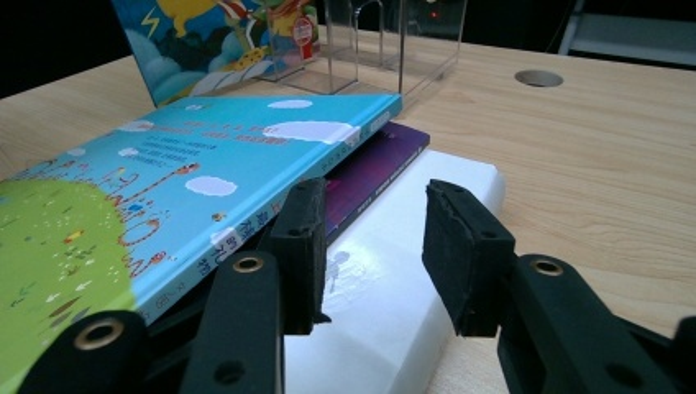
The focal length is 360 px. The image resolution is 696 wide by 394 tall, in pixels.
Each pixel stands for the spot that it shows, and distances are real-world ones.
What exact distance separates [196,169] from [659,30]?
6.148ft

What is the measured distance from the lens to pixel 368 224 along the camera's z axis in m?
0.178

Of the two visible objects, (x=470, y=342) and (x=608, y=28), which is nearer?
(x=470, y=342)

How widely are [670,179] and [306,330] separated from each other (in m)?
0.297

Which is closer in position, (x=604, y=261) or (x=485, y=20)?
(x=604, y=261)

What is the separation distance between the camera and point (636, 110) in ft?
1.077

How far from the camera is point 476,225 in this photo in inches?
3.09

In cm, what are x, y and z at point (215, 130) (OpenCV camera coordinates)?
(-9.1, -4.7, 24.6)

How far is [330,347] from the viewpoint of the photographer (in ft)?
0.430

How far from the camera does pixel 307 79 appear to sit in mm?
415

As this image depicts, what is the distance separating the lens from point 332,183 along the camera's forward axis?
7.54 inches

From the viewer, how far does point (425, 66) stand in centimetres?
34.5

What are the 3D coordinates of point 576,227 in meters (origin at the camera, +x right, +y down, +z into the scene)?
(0.144, 0.018, 0.221)

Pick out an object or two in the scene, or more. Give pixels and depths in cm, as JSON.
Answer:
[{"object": "white book", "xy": [386, 278], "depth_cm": 15.3}]

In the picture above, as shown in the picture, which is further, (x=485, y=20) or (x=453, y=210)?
(x=485, y=20)

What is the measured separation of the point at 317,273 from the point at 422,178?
13.4 centimetres

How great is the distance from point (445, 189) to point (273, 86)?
358 mm

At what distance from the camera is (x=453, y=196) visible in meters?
0.093
